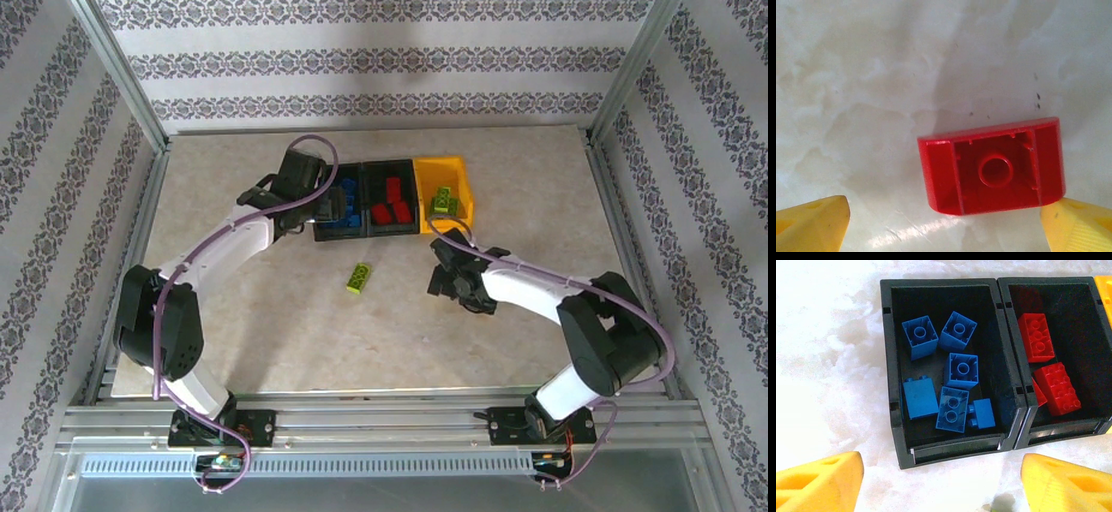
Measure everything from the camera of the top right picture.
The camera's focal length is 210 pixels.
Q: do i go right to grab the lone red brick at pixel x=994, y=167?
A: yes
